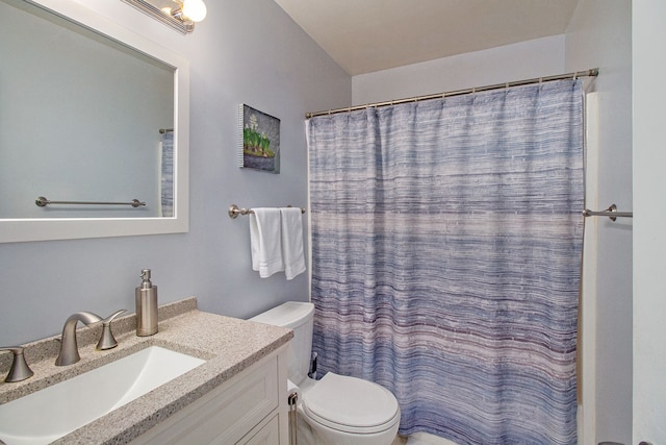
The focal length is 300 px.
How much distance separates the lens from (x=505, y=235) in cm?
154

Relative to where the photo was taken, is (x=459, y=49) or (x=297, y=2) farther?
(x=459, y=49)

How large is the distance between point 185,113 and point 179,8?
0.37m

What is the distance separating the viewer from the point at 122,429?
0.54 metres

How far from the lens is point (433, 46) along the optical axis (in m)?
2.19

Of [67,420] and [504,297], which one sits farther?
[504,297]

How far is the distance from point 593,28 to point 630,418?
1.65 meters

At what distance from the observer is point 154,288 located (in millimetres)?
980

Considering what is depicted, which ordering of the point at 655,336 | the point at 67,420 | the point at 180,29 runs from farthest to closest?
1. the point at 180,29
2. the point at 67,420
3. the point at 655,336

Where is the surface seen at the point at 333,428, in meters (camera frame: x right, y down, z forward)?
(0.00, 0.88, 1.26)

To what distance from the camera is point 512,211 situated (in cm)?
152

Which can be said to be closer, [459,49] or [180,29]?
[180,29]

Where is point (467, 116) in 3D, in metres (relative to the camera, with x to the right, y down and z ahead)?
(0.73, -0.57, 1.60)

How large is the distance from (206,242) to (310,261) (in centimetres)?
85

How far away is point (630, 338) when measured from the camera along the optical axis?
1.01 meters

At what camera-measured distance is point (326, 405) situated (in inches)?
53.4

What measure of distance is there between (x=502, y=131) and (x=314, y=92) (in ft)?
4.07

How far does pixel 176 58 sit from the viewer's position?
114cm

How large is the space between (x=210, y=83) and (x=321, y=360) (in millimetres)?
1727

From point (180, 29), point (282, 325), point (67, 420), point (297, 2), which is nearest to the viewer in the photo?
point (67, 420)

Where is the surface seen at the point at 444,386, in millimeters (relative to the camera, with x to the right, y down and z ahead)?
(633, 924, 1673)

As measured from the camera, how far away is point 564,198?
141cm

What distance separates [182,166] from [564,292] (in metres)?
1.81
